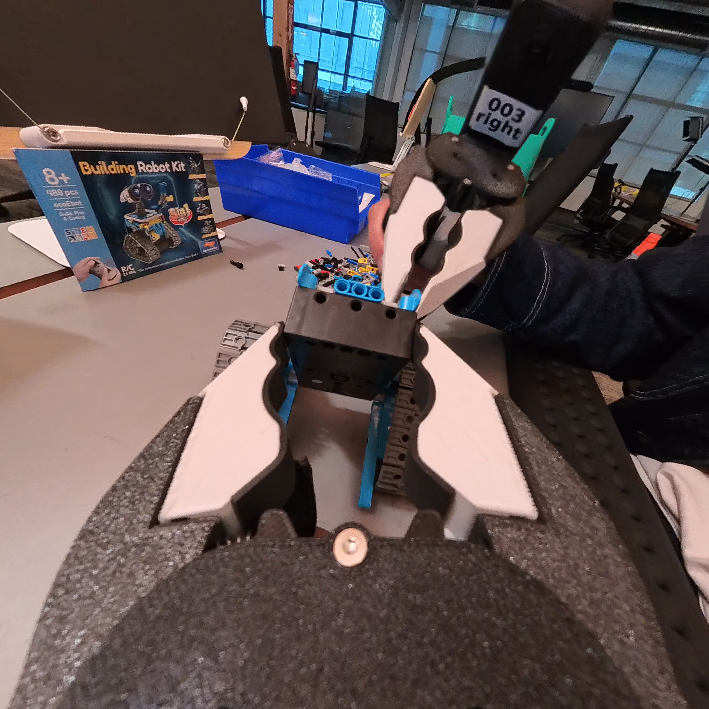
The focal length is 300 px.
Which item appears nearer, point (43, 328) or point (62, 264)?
point (43, 328)

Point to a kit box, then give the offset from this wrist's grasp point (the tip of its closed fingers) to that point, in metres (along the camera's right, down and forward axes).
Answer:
(126, 215), offset (-0.252, -0.140, 0.177)

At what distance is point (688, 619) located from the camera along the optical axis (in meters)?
0.17

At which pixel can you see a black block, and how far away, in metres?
[345, 360], 0.143 metres

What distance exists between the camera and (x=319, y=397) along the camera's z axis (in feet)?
0.89

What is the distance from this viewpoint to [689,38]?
12.644ft

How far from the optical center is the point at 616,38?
176.23 inches

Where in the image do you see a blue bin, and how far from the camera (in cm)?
(295, 195), 54.3 cm

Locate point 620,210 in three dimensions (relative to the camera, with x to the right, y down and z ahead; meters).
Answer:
(3.343, -1.812, 3.737)

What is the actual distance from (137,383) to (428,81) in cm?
162.4

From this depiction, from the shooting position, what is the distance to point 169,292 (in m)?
0.35

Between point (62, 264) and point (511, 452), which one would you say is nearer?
point (511, 452)

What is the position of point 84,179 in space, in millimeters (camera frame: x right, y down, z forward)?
(-261, -169, 288)

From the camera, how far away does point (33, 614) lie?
13.6 cm

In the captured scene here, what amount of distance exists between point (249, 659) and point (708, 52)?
7.55m

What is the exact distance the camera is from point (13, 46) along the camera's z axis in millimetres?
246

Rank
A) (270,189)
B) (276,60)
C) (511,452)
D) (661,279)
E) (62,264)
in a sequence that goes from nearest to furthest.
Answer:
(511,452)
(661,279)
(62,264)
(270,189)
(276,60)

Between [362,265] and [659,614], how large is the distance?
460 mm

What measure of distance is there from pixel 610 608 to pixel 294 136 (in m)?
1.01

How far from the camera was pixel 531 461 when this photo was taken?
0.07 meters
